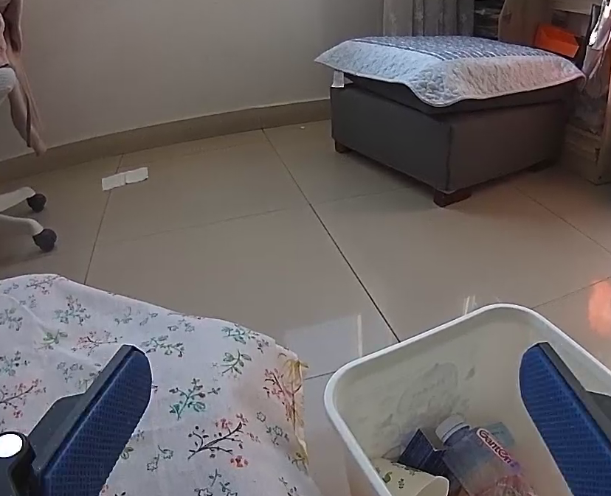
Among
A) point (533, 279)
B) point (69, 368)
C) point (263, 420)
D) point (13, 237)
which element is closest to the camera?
point (263, 420)

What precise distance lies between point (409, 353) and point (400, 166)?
93.9cm

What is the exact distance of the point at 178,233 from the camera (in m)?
1.141

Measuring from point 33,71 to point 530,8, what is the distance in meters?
2.010

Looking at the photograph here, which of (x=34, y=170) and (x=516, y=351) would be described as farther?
(x=34, y=170)

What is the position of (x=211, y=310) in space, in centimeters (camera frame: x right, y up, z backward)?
(-18.5, -12.3, -87.6)

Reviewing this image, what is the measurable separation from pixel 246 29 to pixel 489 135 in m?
1.077

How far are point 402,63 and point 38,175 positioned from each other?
1480 millimetres

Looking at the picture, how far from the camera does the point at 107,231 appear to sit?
46.48 inches

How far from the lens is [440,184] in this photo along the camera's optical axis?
1132 millimetres

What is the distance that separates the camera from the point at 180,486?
0.269 meters

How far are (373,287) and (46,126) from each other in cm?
152.5

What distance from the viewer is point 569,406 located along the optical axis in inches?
3.11

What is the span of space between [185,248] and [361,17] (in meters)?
1.269

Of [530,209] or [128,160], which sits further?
[128,160]

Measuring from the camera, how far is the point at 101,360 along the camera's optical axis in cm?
39.1

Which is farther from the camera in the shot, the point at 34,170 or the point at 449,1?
the point at 34,170

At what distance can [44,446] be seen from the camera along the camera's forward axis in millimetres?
71

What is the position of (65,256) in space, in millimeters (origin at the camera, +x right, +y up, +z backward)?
(-634, -30, -1083)

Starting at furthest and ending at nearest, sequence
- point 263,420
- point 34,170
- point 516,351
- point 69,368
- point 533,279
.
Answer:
1. point 34,170
2. point 533,279
3. point 516,351
4. point 69,368
5. point 263,420

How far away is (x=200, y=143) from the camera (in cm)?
174.2

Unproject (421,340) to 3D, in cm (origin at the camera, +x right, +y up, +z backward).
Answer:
(10.1, -8.2, -38.7)

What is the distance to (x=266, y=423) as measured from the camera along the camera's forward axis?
0.352 meters
